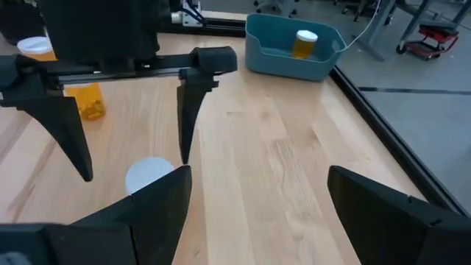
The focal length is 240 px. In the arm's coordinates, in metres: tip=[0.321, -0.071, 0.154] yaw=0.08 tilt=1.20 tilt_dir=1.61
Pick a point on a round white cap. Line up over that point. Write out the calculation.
Round white cap: at (152, 168)
Spot straight below the gripper: below the picture
Error right in the picture ~ -0.080 m
Error up in the picture ~ 0.076 m
Picture right, in the arm's axes = (cos(yaw), sin(yaw)) = (cos(0.08), sin(0.08)) = (0.997, 0.080)
Picture up, in the arm's axes = (-sin(yaw), cos(yaw)) = (-0.080, 0.997)
Move = error right * picture right + error up * picture up = -0.080 * (0.997, 0.080) + 0.076 * (-0.080, 0.997) = (-0.086, 0.069) m
New position = tip + move = (0.321, -0.071) + (-0.086, 0.069) = (0.235, -0.002) m
Distance to move = sqrt((-0.086)**2 + 0.069**2) = 0.110 m
Lined up before the move (within 0.02 m)? 0.110 >= 0.02, so no
